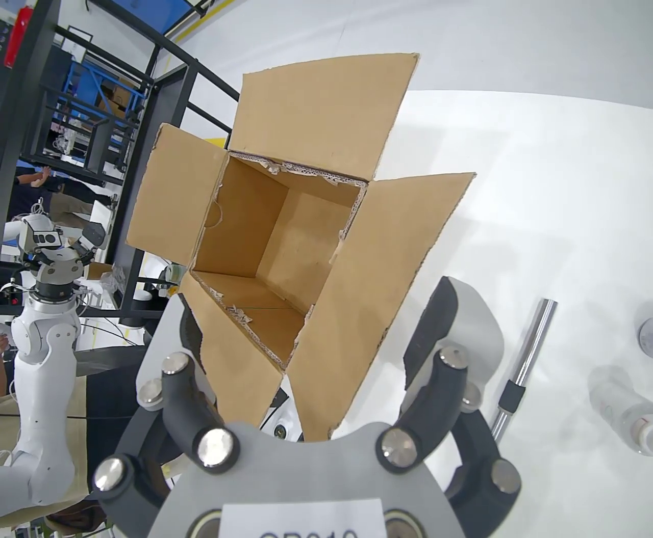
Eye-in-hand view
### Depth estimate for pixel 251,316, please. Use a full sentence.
By my estimate, pixel 251,316 is 0.373 m from the camera.

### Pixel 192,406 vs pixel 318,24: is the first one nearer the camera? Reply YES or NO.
YES

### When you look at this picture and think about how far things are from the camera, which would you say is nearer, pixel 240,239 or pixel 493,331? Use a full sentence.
In the depth comparison of pixel 240,239 and pixel 493,331, the closer one is pixel 493,331.

